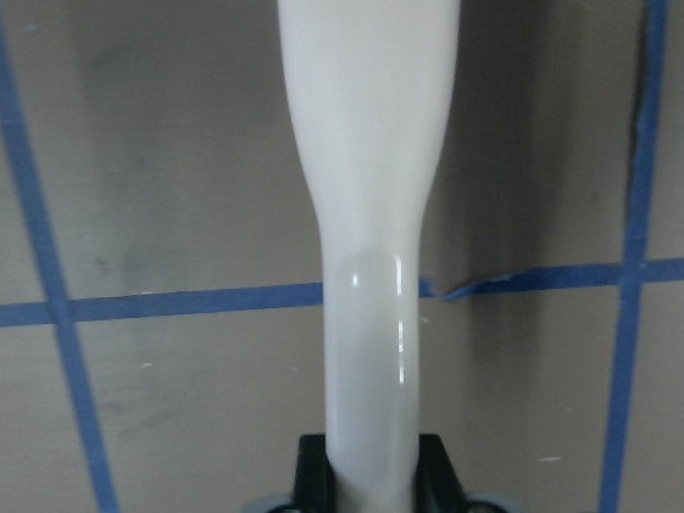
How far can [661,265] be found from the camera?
0.246 m

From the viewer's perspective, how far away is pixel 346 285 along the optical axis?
0.135 meters

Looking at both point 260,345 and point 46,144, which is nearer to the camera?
point 46,144

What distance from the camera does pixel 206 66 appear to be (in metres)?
0.214

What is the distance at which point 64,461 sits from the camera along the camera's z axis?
10.31 inches

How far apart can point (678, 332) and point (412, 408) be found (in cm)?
17.8

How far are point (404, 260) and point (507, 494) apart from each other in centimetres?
19.7

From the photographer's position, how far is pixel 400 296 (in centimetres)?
13.6

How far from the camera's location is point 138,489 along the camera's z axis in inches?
10.56

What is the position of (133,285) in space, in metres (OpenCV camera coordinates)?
(-0.089, 0.012, 0.238)

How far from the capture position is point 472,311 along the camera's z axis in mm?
249

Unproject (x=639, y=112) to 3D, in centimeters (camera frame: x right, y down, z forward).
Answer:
(11.8, -5.7, 22.5)

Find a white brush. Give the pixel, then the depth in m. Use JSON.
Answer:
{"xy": [368, 216], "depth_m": 0.132}

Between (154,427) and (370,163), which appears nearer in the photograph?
(370,163)

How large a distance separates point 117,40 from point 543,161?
0.172 meters

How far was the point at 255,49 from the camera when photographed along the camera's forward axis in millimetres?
213

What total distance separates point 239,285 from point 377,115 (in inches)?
5.23

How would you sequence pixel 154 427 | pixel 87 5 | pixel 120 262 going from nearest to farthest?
pixel 87 5 < pixel 120 262 < pixel 154 427
